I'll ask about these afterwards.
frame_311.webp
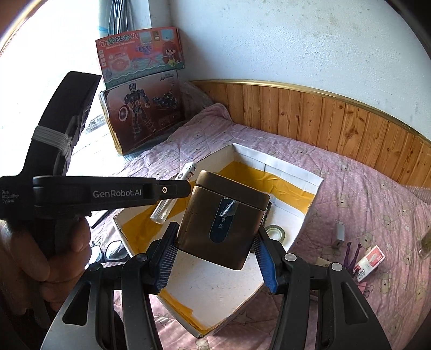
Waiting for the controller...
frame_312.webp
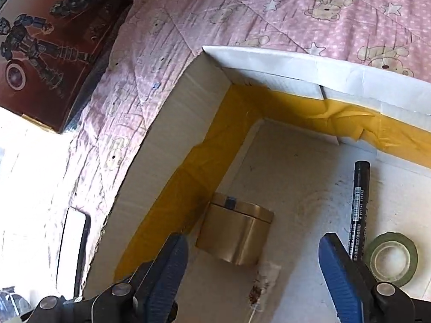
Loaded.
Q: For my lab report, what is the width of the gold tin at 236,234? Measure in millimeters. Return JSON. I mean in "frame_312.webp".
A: {"answer_mm": 61}
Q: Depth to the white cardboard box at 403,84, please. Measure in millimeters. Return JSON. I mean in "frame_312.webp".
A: {"answer_mm": 113}
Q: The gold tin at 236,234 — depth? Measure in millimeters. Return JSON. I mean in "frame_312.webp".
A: {"answer_mm": 205}
